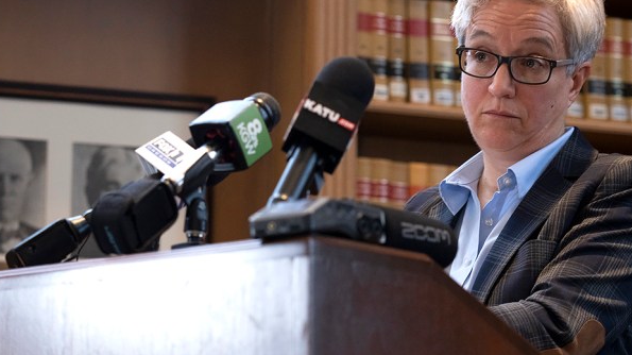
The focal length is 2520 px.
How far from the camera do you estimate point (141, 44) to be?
692 centimetres

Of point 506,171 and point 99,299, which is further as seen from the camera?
point 506,171

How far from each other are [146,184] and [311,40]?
437 cm

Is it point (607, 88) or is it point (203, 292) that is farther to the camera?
point (607, 88)

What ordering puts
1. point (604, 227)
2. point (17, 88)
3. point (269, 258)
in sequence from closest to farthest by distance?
point (269, 258)
point (604, 227)
point (17, 88)

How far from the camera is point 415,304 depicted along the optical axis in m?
1.82

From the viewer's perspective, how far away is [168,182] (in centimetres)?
221

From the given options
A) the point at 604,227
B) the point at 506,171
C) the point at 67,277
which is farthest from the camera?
the point at 506,171

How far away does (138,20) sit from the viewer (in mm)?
6944

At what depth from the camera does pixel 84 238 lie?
2.50 metres

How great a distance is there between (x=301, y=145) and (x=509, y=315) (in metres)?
0.52

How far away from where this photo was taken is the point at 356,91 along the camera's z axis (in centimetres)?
214

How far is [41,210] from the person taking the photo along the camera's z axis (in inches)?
257

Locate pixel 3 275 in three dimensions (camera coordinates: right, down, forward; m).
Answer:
(-0.27, 0.08, 2.15)

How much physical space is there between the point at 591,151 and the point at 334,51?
315 cm

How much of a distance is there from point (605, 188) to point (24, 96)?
3.69 metres

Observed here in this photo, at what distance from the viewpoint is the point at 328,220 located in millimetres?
1744

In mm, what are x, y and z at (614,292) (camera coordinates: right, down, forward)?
(330, 127, 2785)

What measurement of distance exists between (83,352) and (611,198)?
1.20 m

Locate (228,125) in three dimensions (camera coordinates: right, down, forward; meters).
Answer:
(-0.08, -0.05, 2.29)

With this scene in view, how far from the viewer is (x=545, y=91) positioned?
350 cm

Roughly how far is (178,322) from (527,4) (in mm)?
1719

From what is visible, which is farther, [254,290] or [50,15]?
[50,15]
